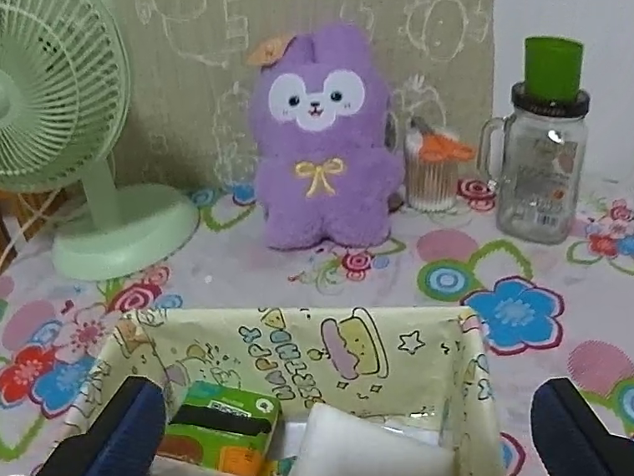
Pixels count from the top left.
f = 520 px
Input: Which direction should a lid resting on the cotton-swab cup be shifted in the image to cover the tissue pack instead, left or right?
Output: left
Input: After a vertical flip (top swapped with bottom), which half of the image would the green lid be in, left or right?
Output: right
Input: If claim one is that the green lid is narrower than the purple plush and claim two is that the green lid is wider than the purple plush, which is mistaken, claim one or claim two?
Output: claim two
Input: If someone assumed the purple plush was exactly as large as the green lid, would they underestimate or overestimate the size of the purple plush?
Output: underestimate
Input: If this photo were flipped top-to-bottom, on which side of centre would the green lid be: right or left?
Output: right
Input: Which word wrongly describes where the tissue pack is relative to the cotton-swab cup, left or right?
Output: right
